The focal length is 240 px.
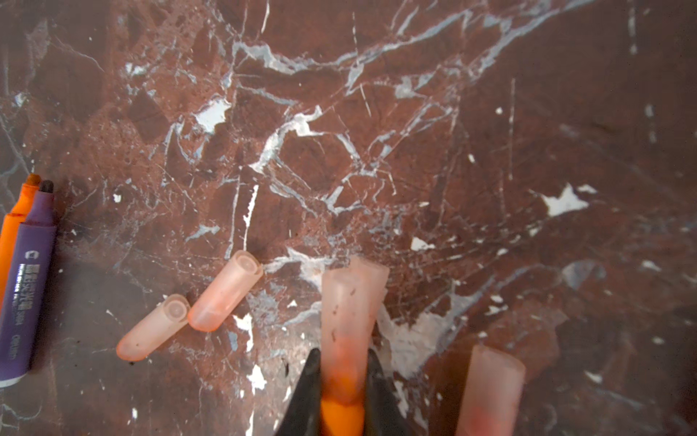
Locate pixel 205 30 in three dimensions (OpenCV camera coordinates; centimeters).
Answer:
(-7.1, -9.5, 13.1)

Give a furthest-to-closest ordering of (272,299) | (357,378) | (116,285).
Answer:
(116,285), (272,299), (357,378)

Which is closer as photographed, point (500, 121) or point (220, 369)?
point (500, 121)

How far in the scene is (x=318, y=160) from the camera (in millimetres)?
111

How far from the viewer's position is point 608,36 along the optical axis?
0.08 meters

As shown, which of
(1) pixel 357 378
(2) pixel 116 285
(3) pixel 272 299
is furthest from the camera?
(2) pixel 116 285

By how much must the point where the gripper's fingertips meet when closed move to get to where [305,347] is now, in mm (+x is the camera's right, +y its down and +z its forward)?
(-14, 3, 15)

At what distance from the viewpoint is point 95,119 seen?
153 mm

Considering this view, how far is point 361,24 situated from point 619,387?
15.6 centimetres

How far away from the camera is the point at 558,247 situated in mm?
85

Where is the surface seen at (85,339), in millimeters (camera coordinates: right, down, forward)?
(-155, 68, 149)

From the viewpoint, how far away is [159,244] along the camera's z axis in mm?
135

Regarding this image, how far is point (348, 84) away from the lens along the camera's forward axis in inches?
4.26

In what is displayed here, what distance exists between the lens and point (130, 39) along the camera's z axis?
0.15 meters

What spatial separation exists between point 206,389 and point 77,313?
0.10m

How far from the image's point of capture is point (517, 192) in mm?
89

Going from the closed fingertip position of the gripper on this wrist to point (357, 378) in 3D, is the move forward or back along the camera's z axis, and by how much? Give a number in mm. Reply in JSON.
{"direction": "back", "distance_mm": 19}

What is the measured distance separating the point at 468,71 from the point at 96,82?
0.699 feet

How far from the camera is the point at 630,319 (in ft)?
0.26

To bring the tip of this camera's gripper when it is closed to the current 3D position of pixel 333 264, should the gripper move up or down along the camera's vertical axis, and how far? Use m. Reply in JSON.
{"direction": "up", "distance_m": 0.032}

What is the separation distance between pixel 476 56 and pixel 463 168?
0.133 ft

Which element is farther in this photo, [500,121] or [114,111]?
[114,111]

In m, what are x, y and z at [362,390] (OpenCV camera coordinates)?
(0.007, 0.047, 0.071)

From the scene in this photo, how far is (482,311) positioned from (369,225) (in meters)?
0.05

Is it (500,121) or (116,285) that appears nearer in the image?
(500,121)

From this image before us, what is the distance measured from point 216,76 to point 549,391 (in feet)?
0.63

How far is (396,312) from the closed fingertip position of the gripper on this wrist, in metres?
0.03
